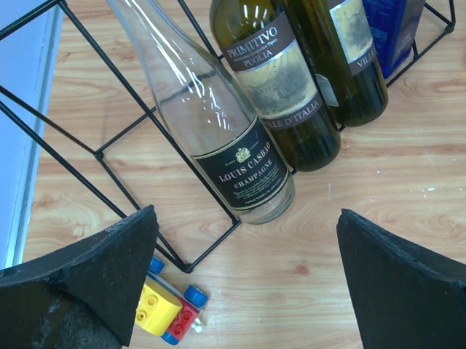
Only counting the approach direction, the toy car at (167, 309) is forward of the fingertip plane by 7 mm.
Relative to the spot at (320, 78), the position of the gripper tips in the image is lower.
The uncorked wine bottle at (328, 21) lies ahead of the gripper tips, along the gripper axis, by 234 mm.
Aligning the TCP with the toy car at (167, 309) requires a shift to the left.
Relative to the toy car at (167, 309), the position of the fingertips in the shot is higher.
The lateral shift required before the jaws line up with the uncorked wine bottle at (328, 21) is 79 mm to the right.
